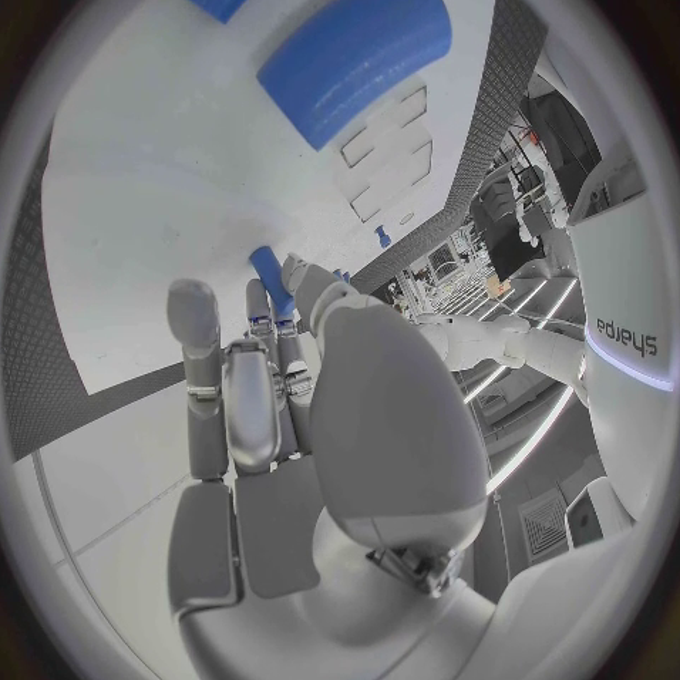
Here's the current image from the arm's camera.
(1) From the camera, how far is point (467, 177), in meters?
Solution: 0.216 meters.
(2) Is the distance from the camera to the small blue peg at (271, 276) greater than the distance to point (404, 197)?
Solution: Nope.
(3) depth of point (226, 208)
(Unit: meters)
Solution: 0.078 meters.
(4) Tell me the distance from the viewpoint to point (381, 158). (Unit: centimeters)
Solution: 10.5 centimeters.
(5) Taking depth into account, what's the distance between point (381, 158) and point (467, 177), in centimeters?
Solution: 22.6 centimeters.
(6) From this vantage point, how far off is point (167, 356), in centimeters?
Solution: 16.5 centimeters.
